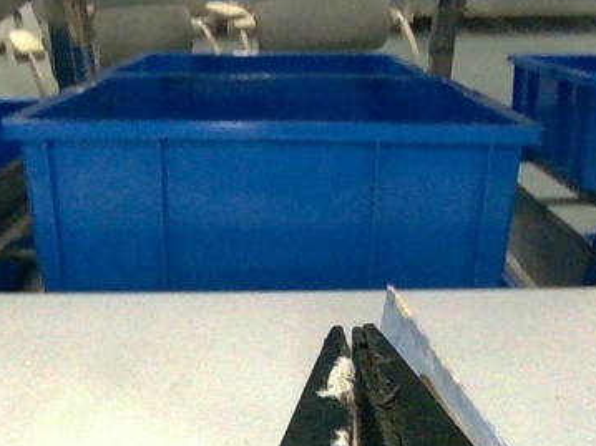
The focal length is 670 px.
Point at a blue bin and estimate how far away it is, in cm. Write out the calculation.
Position in the image: (181, 168)
Opposite edges: (29, 184), (516, 179)
Span in the image = sqrt((516 - 29)^2 + (184 - 179)^2) = 487 px
Real span: about 43.2 cm
Depth = focal length * real span / span in the image = 670 * 43.2 / 487 = 59.4 cm
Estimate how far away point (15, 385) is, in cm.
46.4
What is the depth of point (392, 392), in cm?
8.2
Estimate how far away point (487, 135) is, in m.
0.569
